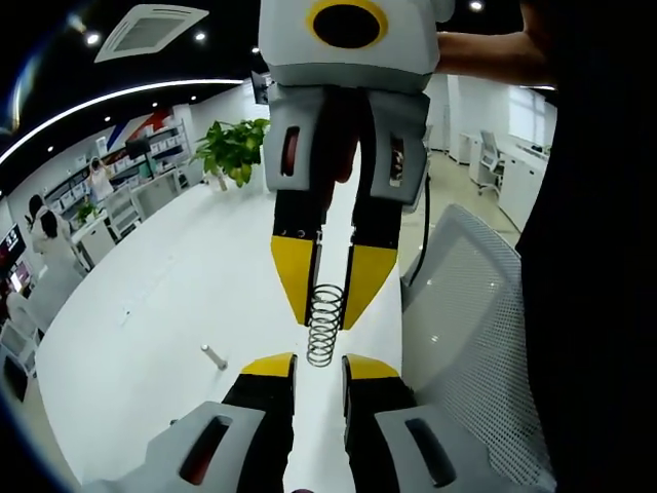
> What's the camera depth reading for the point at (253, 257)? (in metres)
0.5 metres
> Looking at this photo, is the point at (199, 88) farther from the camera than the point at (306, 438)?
yes
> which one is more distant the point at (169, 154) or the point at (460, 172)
the point at (169, 154)
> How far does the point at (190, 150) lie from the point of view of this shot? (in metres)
5.3 metres
